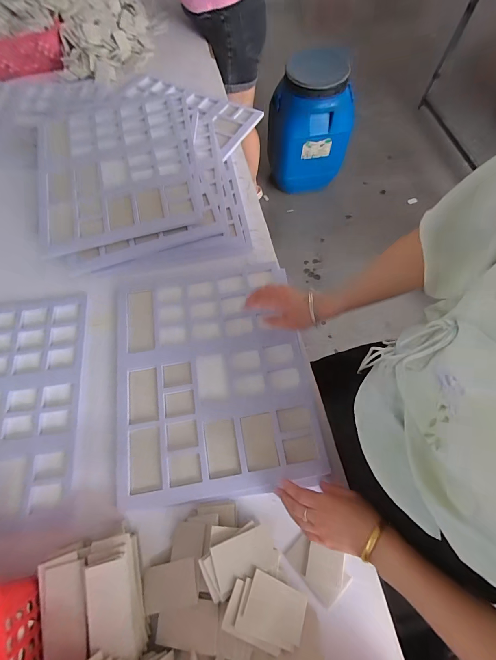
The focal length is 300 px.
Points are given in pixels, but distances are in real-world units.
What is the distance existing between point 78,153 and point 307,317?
2.294 ft

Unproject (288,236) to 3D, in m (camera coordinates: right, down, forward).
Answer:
(0.215, -0.500, 1.612)

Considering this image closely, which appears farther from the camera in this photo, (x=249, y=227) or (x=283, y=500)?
(x=249, y=227)

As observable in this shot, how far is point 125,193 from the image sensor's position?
0.68 metres

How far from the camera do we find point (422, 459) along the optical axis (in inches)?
11.57

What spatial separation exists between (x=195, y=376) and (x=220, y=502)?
215mm

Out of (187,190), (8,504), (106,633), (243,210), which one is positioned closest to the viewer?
(106,633)

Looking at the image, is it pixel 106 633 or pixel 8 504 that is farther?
pixel 8 504

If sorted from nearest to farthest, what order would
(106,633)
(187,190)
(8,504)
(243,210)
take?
(106,633), (8,504), (187,190), (243,210)

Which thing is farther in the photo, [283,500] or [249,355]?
[249,355]

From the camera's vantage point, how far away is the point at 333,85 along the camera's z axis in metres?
1.27

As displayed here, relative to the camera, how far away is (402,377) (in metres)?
0.32

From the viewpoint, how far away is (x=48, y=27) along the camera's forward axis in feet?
2.96

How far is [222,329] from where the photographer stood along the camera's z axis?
61.2 cm

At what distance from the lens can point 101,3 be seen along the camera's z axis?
0.99 meters

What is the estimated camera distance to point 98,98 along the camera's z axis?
84.7 centimetres

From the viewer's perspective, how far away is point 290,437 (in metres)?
0.52

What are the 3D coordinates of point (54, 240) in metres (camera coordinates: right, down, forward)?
(-0.403, -0.187, 0.632)

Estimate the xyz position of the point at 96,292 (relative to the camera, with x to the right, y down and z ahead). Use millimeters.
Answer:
(-327, -81, 653)

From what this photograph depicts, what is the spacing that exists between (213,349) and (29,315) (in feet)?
1.31

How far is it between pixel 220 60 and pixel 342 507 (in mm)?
1420

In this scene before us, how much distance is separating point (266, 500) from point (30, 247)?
2.211 feet

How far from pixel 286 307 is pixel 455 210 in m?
0.27
